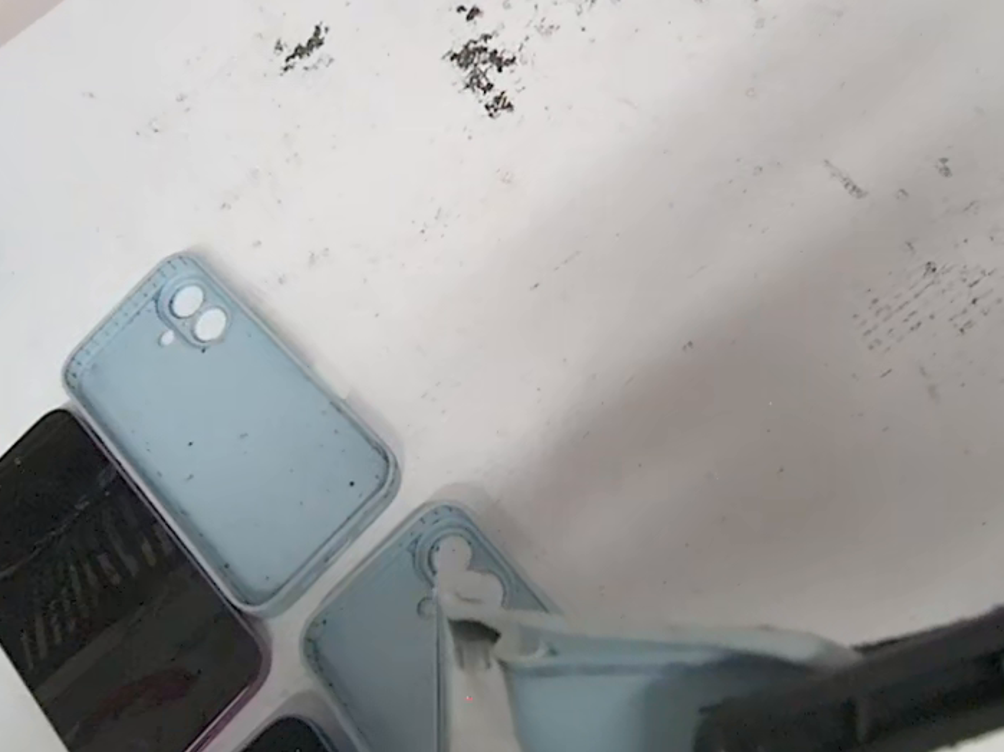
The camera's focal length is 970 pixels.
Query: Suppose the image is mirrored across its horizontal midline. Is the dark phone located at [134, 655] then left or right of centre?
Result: left
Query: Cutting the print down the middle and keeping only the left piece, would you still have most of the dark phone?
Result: yes
